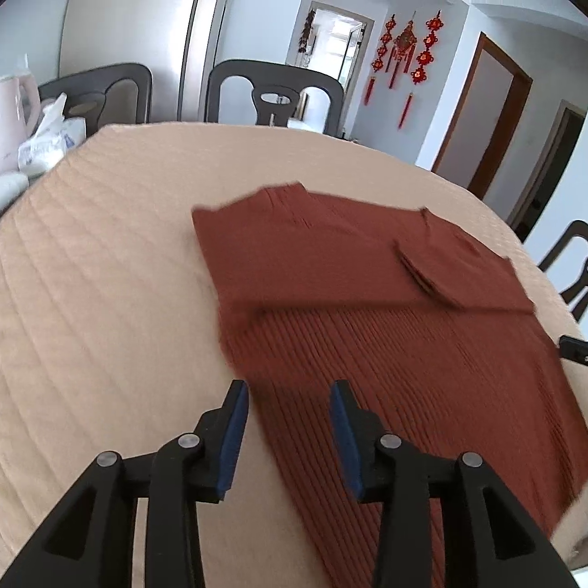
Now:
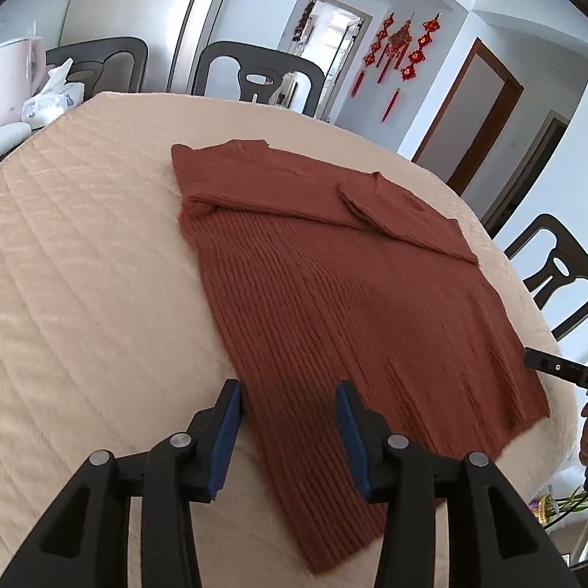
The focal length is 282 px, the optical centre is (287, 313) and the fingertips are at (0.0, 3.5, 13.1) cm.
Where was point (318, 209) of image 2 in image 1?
[381, 289]
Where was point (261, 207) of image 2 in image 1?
[316, 302]
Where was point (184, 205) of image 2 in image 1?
[221, 310]
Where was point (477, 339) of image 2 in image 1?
[542, 415]
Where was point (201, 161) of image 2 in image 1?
[230, 230]
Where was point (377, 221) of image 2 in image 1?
[445, 293]
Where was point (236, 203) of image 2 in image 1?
[286, 300]
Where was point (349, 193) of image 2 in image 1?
[409, 255]
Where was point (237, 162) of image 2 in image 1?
[273, 224]
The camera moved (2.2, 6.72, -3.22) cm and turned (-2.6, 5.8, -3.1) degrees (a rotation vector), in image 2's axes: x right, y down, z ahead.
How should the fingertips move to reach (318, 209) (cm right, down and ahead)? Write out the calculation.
Match in image 1: (381, 289)
Lens distortion: too large to triangulate
Estimated depth ≈ 23.7 cm
Right of the camera ≈ 2.8 cm
Down from the camera ≈ -9.3 cm
From the fingertips = (right, down, depth) - fingertips = (2.8, -9.3, 23.7) - (0.0, 3.5, 13.1) = (2.8, -12.8, 10.6) cm
Between the fingers? no
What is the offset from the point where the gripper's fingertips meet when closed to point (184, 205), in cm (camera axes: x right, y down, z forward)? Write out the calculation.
Match in image 1: (221, 310)
Lens distortion: too large to triangulate
Estimated depth ≈ 18.2 cm
Right of the camera ≈ -7.4 cm
Down from the camera ≈ -7.8 cm
From the fingertips = (right, down, depth) - fingertips = (-7.4, -7.8, 18.2) - (0.0, 3.5, 13.1) = (-7.4, -11.3, 5.1) cm
Between the fingers? no
